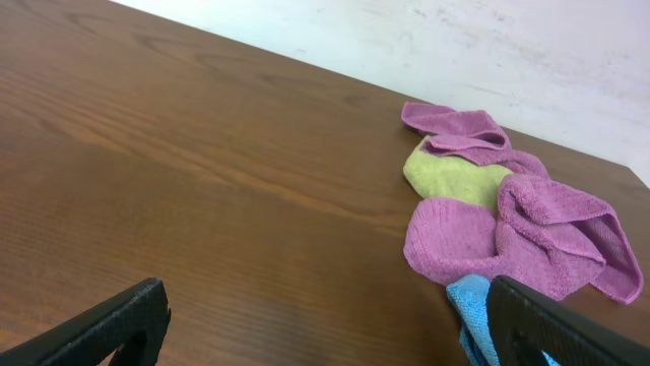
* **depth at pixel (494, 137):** 426 millimetres
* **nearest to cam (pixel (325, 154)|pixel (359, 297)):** Pixel (359, 297)
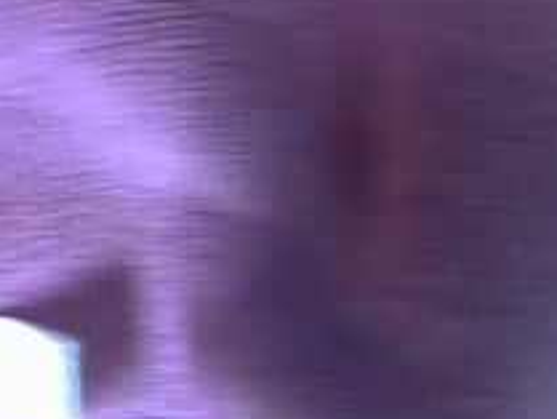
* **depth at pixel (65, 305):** 117 millimetres
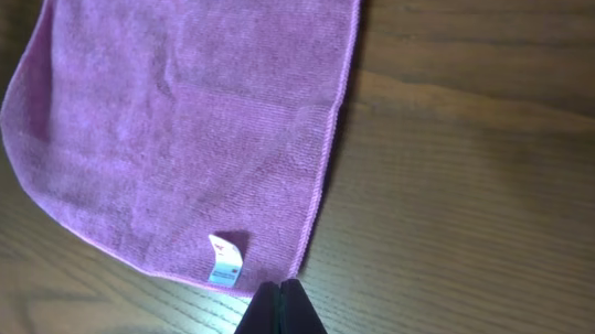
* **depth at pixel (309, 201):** 225 millimetres
